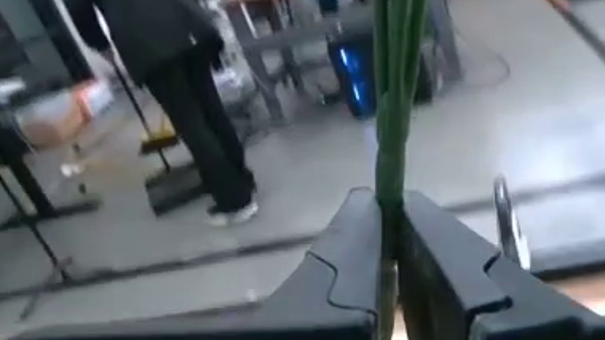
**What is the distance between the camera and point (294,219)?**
2.30 m from the camera.

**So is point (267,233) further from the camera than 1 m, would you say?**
yes

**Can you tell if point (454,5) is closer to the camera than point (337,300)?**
no

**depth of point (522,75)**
It's 2.71 m away.

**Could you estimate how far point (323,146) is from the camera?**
2.85 m or so.

